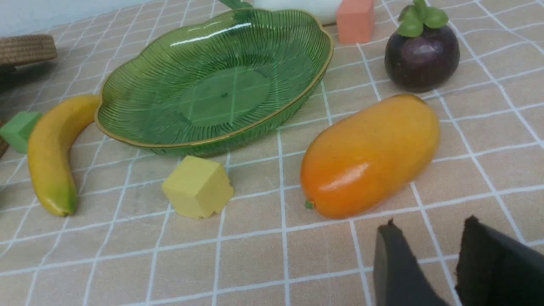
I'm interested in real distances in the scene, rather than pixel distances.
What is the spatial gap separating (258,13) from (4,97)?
42.4cm

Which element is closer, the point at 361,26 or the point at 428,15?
the point at 428,15

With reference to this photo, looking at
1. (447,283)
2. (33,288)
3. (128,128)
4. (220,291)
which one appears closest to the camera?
(447,283)

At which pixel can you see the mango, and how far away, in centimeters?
(369, 157), 24.2 centimeters

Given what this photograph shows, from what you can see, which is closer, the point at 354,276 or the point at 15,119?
the point at 354,276

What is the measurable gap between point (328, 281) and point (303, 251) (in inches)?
1.08

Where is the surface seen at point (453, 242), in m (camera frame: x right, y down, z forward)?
(0.105, 0.050, 0.235)

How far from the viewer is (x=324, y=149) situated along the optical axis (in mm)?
256

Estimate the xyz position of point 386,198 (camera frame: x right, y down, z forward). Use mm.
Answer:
(70, 25, 255)

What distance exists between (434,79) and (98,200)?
31.7 centimetres

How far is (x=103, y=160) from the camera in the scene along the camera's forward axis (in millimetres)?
394

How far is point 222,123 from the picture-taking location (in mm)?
387

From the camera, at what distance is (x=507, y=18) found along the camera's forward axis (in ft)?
1.297

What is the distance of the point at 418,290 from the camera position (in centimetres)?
8.2

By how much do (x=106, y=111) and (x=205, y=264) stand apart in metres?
0.221

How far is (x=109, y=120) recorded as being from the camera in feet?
1.290

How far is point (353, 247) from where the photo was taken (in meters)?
0.251

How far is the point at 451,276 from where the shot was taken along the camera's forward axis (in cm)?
22.2
